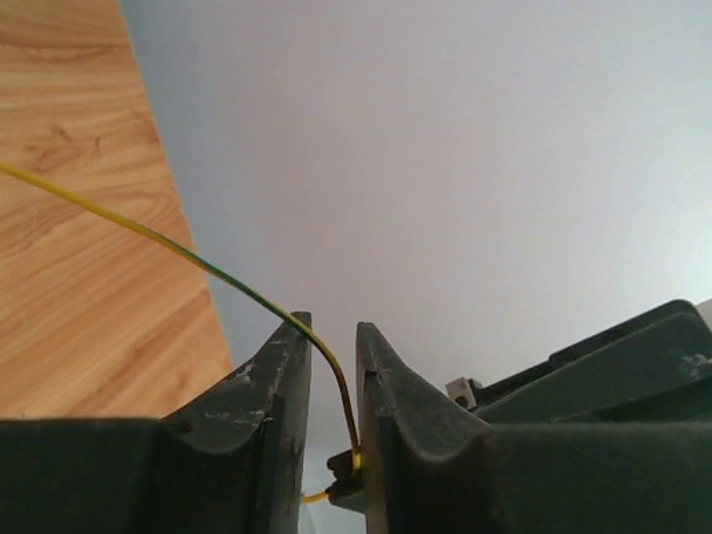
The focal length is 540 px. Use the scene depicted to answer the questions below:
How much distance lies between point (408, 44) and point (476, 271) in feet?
0.825

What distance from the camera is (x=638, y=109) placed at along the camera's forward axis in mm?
524

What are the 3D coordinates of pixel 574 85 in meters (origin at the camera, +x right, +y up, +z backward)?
(0.213, 0.177, -0.528)

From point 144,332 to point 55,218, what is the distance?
0.126 meters

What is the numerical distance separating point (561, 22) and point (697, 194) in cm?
21.5

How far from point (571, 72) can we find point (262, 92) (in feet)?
1.030

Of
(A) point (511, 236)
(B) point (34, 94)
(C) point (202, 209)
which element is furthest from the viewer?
(C) point (202, 209)

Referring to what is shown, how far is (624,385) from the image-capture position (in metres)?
0.163

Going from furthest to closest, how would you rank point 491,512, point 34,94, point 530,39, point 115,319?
1. point 530,39
2. point 115,319
3. point 34,94
4. point 491,512

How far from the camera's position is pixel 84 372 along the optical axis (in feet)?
1.228

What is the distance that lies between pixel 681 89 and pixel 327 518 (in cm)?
67.2

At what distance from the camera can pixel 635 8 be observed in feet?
1.638

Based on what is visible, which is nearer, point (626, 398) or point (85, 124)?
point (626, 398)

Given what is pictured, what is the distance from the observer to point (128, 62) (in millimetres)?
495

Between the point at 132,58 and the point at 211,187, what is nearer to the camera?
the point at 132,58

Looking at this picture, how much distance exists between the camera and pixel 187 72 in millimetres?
576

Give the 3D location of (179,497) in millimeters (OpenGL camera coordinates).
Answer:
(-13, -17, -38)

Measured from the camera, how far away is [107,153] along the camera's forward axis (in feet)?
1.451

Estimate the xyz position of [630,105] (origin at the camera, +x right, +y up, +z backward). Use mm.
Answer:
(265, 157, -524)

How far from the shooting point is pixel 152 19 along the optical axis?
22.18 inches

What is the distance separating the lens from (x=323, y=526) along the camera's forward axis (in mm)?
759

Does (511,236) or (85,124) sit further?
(511,236)

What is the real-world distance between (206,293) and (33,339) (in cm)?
24.3
